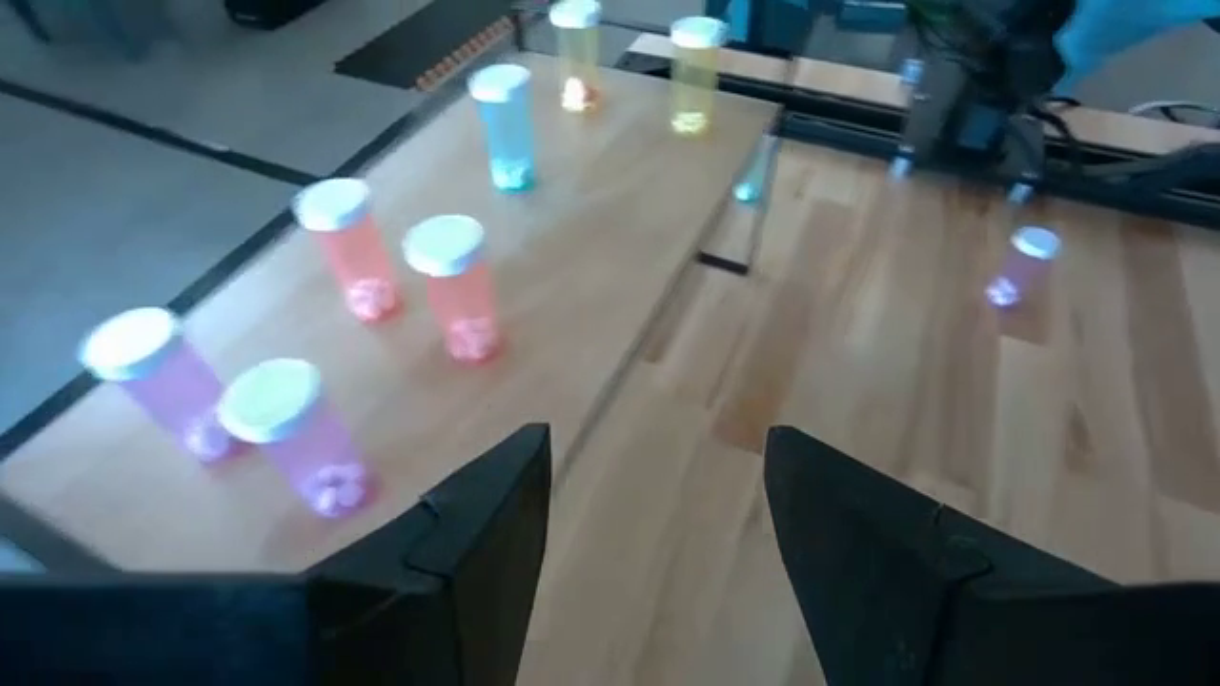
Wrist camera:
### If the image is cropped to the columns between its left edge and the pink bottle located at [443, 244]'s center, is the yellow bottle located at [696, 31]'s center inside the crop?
no

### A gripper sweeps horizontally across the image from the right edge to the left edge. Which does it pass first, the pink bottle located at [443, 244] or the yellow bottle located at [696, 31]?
the yellow bottle

